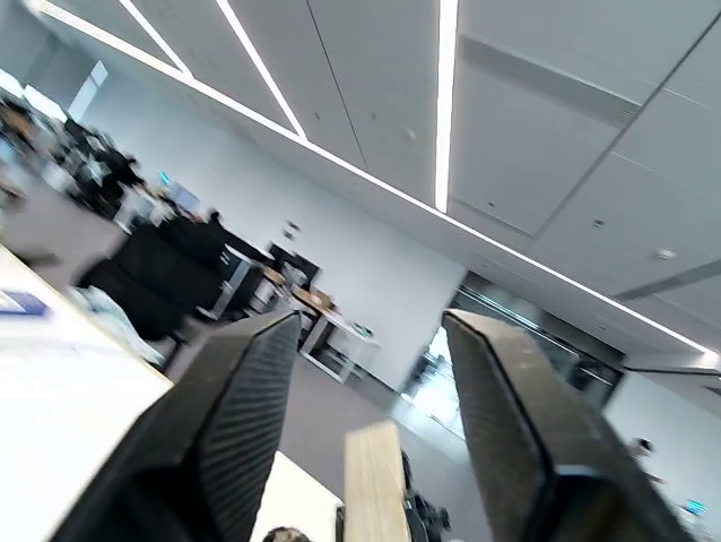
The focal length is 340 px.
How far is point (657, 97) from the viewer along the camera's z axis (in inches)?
67.20

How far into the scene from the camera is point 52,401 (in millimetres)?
474

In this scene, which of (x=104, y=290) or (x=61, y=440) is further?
(x=104, y=290)

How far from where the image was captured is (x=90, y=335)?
2.280ft

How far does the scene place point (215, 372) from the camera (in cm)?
6.6

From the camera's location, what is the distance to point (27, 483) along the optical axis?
34.0 cm

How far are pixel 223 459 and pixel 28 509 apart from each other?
0.440 meters

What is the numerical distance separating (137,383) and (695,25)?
7.384ft

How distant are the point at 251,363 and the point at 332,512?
66.5cm

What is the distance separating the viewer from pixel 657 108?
174.5 cm

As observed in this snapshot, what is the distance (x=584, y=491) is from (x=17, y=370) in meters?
0.697

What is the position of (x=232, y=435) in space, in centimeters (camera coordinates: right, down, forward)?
(-2.5, 3.1, 6.4)

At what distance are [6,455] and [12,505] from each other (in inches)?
2.86

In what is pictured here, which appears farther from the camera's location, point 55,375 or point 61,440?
point 55,375

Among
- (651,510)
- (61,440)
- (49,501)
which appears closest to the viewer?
(651,510)

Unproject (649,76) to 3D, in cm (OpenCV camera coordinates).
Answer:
(136.8, -92.0, 164.6)

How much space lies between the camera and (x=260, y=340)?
7.6 centimetres

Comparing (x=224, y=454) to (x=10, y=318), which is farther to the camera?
(x=10, y=318)

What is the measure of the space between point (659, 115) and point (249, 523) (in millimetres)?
2453

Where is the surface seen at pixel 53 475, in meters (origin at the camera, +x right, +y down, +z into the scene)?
(-0.343, 0.228, 0.368)

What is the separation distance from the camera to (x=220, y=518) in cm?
6.0

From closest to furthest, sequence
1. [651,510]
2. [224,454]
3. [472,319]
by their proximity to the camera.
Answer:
1. [651,510]
2. [224,454]
3. [472,319]

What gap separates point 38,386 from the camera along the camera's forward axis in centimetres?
48.5
